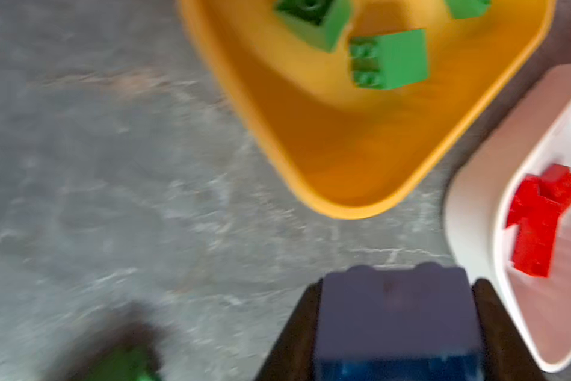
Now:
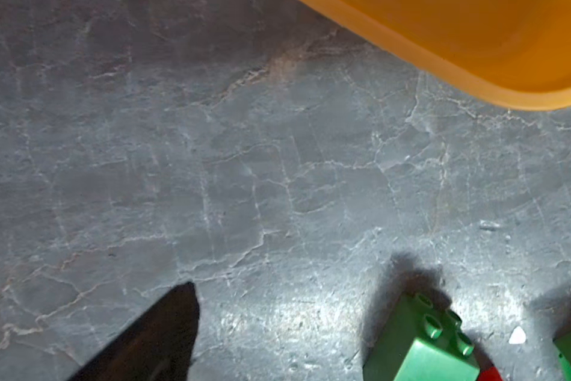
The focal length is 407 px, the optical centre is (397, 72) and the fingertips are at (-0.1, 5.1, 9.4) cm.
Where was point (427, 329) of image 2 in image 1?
out of view
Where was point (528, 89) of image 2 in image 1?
[318, 195]
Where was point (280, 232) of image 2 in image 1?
[26, 238]
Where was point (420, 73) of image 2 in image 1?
[241, 149]
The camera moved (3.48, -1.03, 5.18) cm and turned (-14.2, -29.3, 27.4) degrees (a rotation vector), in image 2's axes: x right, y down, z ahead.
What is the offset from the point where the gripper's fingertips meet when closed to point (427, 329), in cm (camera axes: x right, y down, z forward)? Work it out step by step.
Same point in image 1: out of view, so can't triangulate
Estimated depth ≈ 16.8 cm
Right of the camera ≈ 1.2 cm
Down from the camera ≈ 9.9 cm
From the fingertips = (right, down, depth) - fingertips = (1.2, 9.9, 16.8) - (-0.1, 5.1, 9.4) = (1.3, 4.8, 7.4) cm
Between the fingers? no
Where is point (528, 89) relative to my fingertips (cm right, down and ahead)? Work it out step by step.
Same point in image 1: (318, 195)
Lens distortion: small, but non-square pixels can throw off triangulation
Estimated depth ≈ 13.3 cm
Right of the camera = (x - centre x) * depth / focal length = (528 - 397) * 13.3 / 407 = 4.3 cm
Down from the camera = (y - centre y) * depth / focal length = (89 - 72) * 13.3 / 407 = 0.6 cm
From the fingertips = (right, down, depth) - fingertips = (4.3, 0.6, 13.3) - (-0.1, 5.1, 9.4) = (4.4, -4.5, 3.9) cm
Between the fingers? no
